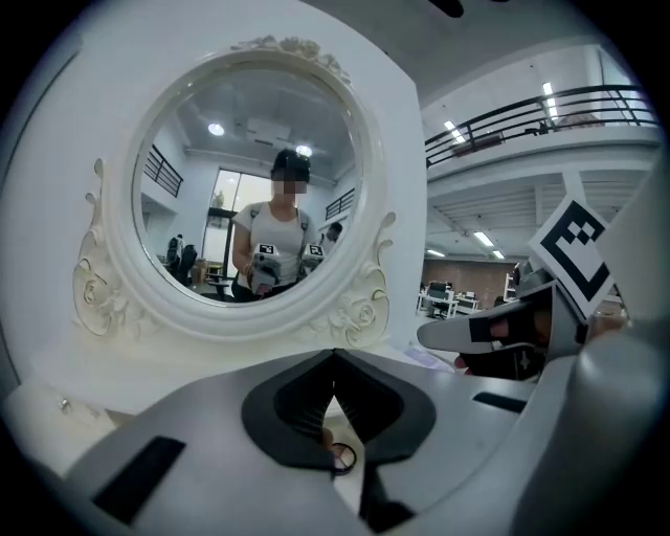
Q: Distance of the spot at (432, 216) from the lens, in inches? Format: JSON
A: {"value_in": 116.4}
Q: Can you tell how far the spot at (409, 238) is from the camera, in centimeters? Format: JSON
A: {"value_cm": 42.7}
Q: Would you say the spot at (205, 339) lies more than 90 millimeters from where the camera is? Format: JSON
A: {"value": true}
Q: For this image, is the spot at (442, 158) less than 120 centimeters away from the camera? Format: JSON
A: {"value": false}
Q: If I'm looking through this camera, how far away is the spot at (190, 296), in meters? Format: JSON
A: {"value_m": 0.204}
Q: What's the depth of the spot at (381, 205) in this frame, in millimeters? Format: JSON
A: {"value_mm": 312}
